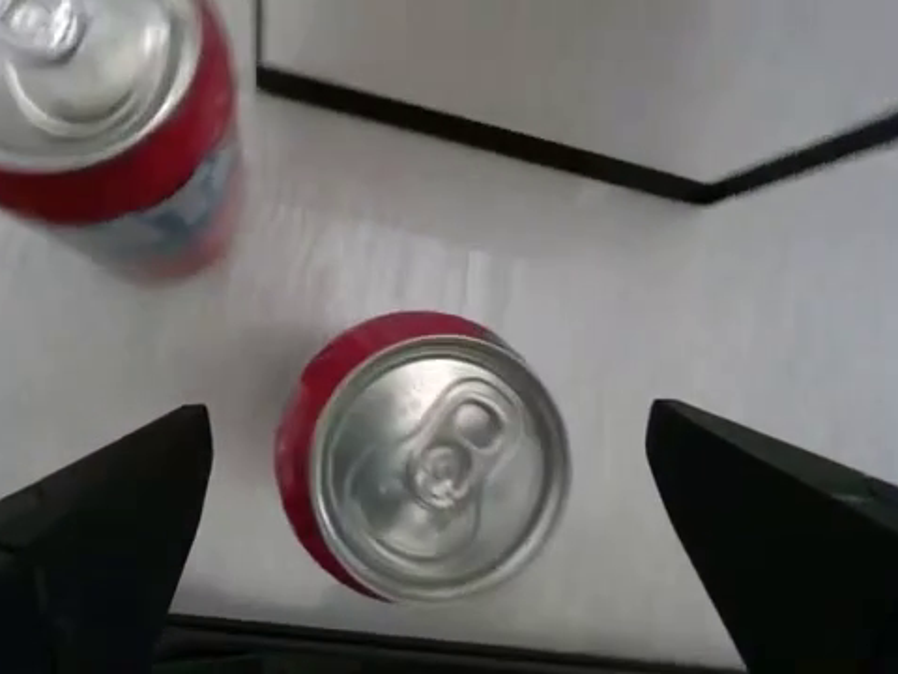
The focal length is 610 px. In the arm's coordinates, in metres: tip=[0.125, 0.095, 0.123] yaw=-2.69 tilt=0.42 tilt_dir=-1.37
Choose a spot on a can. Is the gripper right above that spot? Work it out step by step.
Can: pixel (423, 474)
Where the gripper would land: (421, 435)
Error right in the picture ≈ 0.000 m
Error up in the picture ≈ -0.008 m
Picture right, in the arm's axes = (cos(yaw), sin(yaw)) = (cos(-2.69), sin(-2.69)) = (-0.900, -0.436)
Picture up, in the arm's axes = (-sin(yaw), cos(yaw)) = (0.436, -0.900)
Move = error right × picture right + error up × picture up = 0.000 × (-0.900, -0.436) + (-0.008) × (0.436, -0.900) = (-0.003, 0.007) m
Target = tip + move = (0.125, 0.095) + (-0.003, 0.007) = (0.122, 0.102) m
Distance to move = √((-0.003)² + 0.007²) = 0.008 m
Lined up (within 0.02 m)? 0.008 < 0.02, so yes
